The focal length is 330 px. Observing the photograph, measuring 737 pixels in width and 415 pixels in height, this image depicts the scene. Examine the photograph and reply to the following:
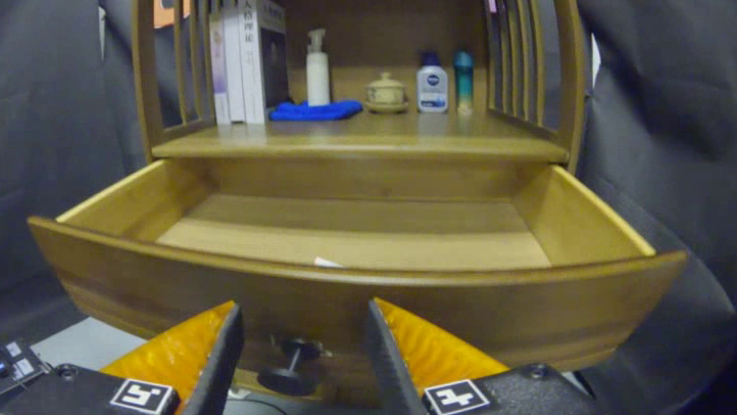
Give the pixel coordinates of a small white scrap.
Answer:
(327, 263)

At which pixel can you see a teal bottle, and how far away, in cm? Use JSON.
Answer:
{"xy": [462, 78], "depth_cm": 59.9}

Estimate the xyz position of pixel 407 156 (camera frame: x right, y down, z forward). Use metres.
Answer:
(0.042, -0.060, 0.341)

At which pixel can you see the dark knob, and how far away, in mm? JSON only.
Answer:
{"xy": [297, 353], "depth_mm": 166}

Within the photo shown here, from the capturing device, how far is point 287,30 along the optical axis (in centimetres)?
58.1

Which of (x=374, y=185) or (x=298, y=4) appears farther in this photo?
(x=298, y=4)

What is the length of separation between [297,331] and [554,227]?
11.88 inches

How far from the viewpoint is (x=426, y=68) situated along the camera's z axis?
22.96 inches

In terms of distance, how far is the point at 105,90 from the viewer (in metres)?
0.82

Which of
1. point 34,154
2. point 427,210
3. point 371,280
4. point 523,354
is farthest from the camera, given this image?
point 34,154

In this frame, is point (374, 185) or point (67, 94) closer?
point (374, 185)

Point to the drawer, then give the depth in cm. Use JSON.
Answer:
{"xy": [353, 294], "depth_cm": 15.0}

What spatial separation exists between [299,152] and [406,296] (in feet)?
0.81

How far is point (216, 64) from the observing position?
1.584 feet

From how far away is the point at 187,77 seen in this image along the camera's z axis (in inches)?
16.51

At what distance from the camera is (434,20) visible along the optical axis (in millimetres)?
560

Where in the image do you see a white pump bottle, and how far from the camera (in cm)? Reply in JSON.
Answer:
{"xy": [317, 67], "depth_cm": 58.0}

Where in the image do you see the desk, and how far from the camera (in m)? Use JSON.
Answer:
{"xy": [363, 141], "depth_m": 0.365}

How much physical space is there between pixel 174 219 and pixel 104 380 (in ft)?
1.31

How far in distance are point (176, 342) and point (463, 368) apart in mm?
102

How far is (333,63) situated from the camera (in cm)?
61.5

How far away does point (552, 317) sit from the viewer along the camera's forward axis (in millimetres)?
151

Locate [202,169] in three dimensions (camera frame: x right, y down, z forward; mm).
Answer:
(-260, -66, 468)
